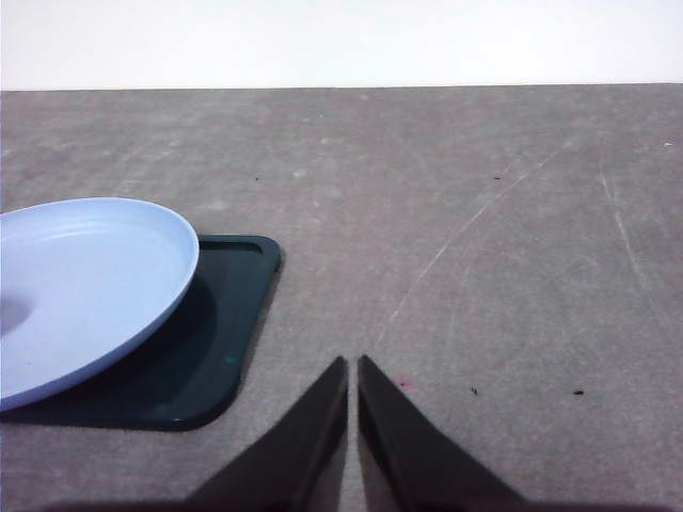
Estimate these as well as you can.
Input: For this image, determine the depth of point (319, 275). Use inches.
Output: 13.2 in.
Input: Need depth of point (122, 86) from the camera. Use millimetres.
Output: 704 mm.
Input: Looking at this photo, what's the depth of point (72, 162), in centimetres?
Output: 49.8 cm.
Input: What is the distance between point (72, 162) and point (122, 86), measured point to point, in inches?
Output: 10.2 in.
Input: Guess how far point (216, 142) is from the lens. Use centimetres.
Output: 53.5 cm.
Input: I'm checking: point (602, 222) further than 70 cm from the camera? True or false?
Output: False.
